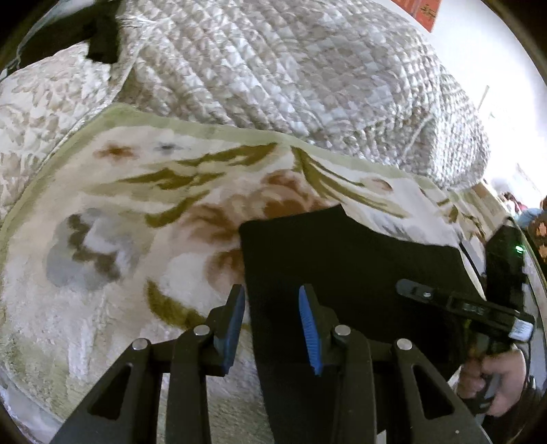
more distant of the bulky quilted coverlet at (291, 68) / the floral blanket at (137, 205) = The bulky quilted coverlet.
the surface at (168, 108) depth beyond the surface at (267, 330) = 208 millimeters.
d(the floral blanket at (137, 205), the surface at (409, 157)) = 719 millimeters.
